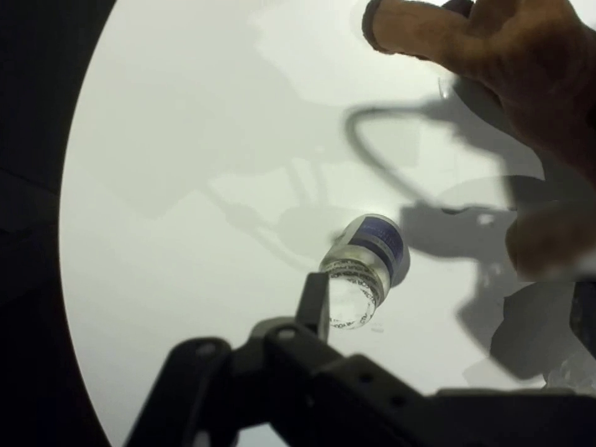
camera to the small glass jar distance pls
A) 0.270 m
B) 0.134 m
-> A) 0.270 m
